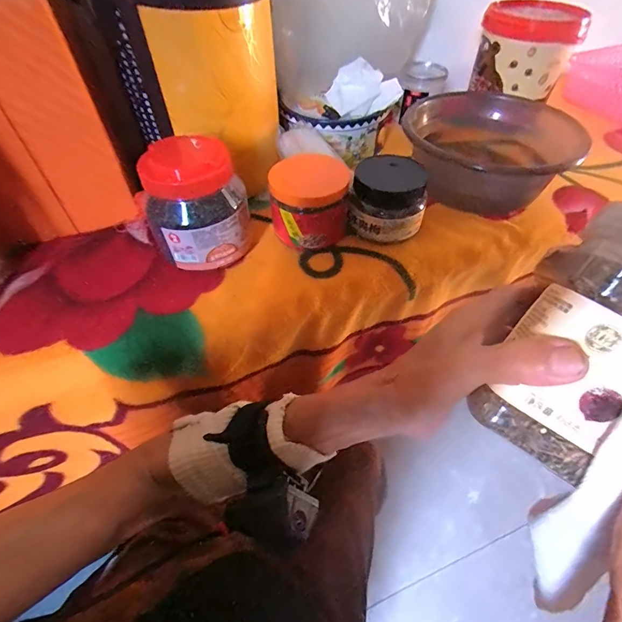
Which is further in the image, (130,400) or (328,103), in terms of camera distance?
(328,103)

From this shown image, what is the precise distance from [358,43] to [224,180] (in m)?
0.507

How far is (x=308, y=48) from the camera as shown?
60.6 cm

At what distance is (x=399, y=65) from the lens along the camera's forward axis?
66.6 cm

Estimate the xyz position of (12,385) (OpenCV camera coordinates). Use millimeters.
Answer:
(-300, 75, 358)

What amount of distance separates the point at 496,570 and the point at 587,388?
3.188ft

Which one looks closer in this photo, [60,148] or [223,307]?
[223,307]

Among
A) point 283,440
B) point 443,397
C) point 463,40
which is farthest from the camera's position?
point 463,40

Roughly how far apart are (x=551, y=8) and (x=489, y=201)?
1.394 feet

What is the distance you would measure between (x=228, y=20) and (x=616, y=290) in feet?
1.536

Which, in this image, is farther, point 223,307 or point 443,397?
point 223,307

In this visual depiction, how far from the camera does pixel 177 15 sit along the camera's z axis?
0.369 m

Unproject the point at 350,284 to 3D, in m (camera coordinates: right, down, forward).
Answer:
(0.049, -0.033, 0.443)

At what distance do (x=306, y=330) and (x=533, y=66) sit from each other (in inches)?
23.80

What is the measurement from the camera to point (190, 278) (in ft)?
1.454

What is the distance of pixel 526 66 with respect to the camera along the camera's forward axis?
606mm

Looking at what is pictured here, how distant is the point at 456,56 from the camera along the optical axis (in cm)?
80.9

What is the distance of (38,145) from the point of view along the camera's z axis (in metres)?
0.447

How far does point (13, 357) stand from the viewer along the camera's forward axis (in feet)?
1.191

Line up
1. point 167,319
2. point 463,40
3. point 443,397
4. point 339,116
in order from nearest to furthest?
1. point 443,397
2. point 167,319
3. point 339,116
4. point 463,40

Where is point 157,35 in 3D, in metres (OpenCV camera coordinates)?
(-0.163, -0.293, 0.378)

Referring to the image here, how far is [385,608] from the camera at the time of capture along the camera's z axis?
89.3 cm

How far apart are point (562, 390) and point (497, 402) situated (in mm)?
29
